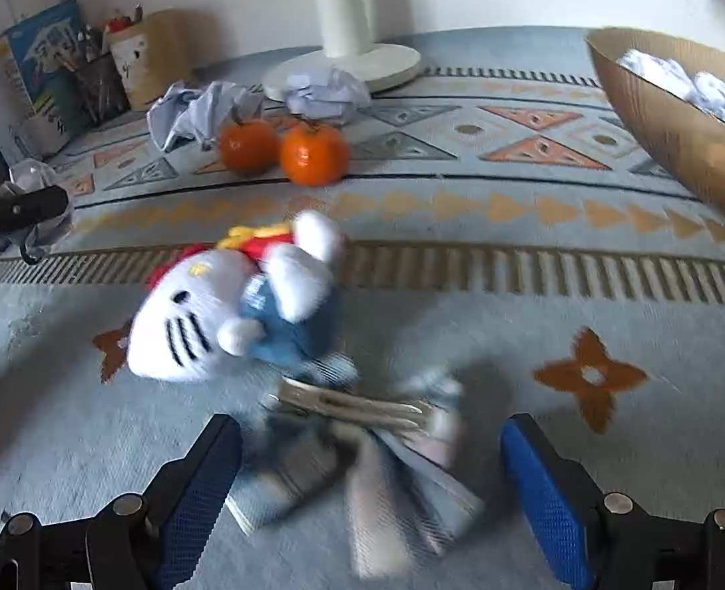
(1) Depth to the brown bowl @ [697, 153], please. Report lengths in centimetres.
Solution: ~14.1 cm
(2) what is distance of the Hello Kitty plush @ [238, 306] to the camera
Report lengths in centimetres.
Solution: ~12.9 cm
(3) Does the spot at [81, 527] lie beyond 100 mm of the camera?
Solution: Nope
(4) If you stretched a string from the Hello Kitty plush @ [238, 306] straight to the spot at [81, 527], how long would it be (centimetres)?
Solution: ~8.3 cm
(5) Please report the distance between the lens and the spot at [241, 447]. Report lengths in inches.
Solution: ~4.5 in
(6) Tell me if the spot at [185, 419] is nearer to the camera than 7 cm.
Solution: Nope
